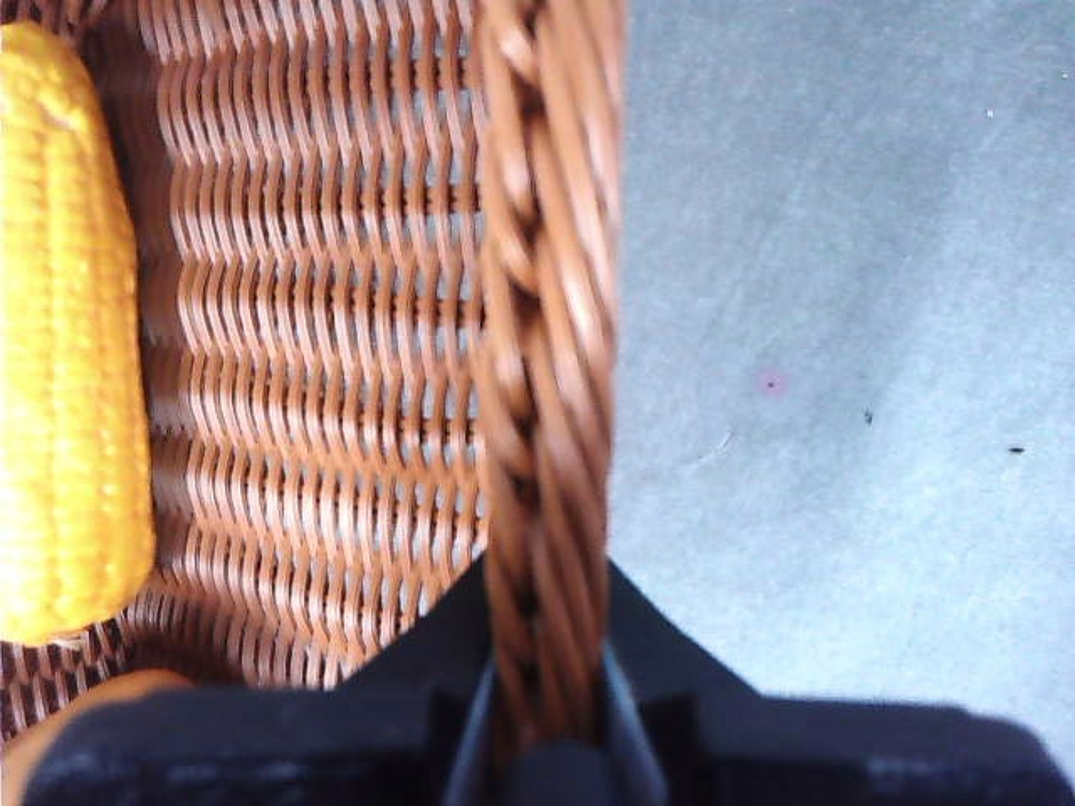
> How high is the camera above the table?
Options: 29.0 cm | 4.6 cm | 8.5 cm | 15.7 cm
29.0 cm
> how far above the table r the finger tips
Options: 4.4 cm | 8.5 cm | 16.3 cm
16.3 cm
